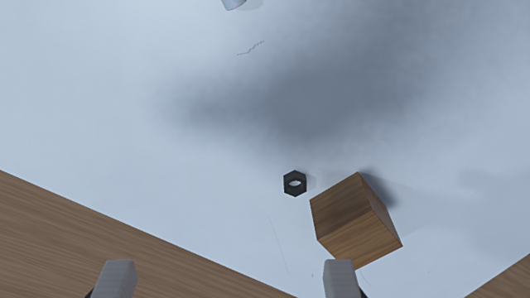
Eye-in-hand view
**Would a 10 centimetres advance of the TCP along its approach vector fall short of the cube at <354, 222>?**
no

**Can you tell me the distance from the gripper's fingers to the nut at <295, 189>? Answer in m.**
The distance from the fingertips to the nut at <295, 189> is 0.102 metres.

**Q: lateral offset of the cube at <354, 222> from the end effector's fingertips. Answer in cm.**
Measured left/right from the fingertips, the cube at <354, 222> sits 5.8 centimetres right.

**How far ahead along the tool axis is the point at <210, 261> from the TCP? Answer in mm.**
Counting only the direction the gripper points, the point at <210, 261> is ahead of the jaw tips by 97 millimetres.

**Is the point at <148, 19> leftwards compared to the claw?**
yes

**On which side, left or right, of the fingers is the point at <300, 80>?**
Aligning the TCP with the point at <300, 80> requires a shift to the right.

